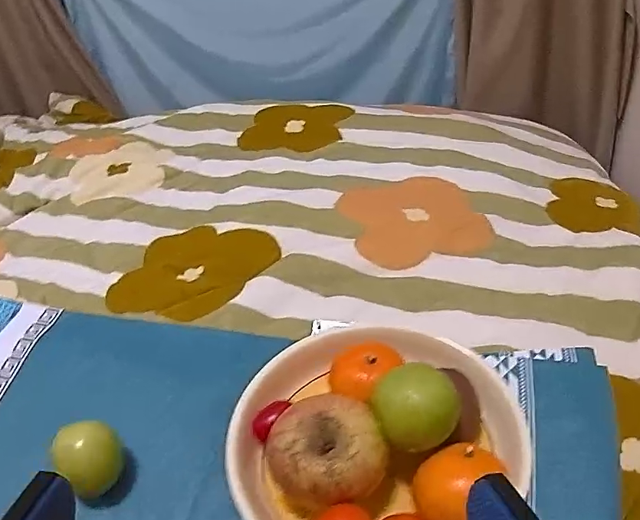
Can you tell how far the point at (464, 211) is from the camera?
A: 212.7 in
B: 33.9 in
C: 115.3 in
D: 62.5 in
B: 33.9 in
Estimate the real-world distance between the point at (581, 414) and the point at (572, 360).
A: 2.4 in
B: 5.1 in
A: 2.4 in
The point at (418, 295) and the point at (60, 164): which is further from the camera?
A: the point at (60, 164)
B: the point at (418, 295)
A: the point at (60, 164)
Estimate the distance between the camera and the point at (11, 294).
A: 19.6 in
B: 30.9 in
B: 30.9 in
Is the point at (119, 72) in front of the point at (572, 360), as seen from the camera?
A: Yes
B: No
B: No
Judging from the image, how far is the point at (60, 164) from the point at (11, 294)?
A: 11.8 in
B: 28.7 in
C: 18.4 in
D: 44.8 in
C: 18.4 in
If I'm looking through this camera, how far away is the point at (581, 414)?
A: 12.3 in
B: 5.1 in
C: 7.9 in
A: 12.3 in
